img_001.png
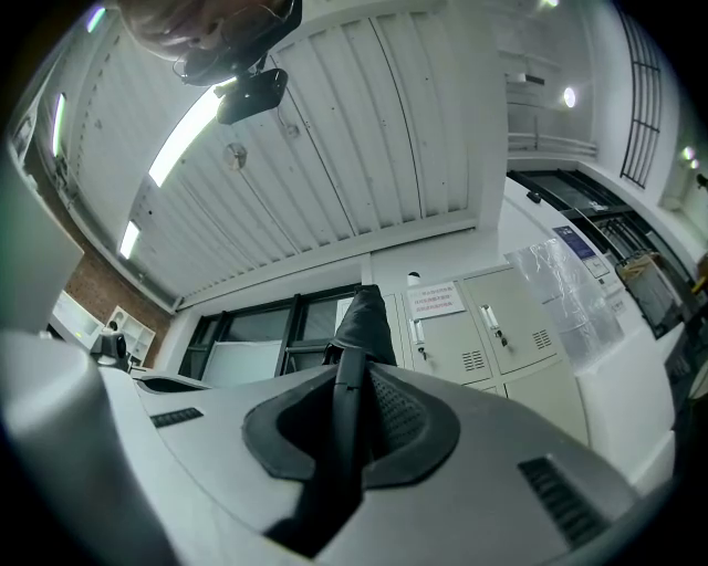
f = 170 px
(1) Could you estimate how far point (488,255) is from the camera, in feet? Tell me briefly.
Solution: The camera depth at point (488,255) is 3.9 ft.
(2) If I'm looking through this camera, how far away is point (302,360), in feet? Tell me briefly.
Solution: The camera sees point (302,360) at a depth of 5.1 ft.
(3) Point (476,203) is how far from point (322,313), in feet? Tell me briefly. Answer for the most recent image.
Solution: The distance of point (322,313) from point (476,203) is about 6.5 ft.
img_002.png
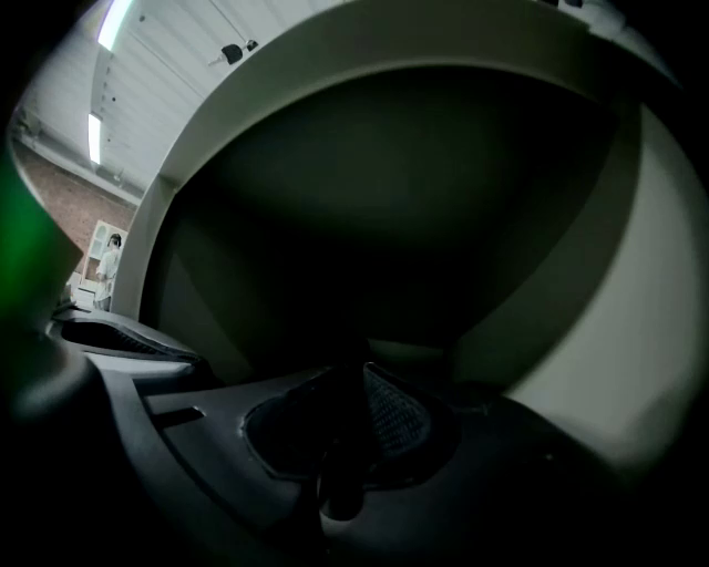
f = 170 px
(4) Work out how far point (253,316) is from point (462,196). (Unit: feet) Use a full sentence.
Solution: The vector from point (253,316) to point (462,196) has a length of 0.9 ft.
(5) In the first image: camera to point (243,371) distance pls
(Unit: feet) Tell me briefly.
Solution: The camera sees point (243,371) at a depth of 5.4 ft.
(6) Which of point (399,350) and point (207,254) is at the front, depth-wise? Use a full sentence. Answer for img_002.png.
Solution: Between point (399,350) and point (207,254), the one more in the foreground is point (207,254).
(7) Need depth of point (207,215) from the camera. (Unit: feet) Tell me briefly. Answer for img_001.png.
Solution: Looking through the camera, point (207,215) is about 4.9 ft away.
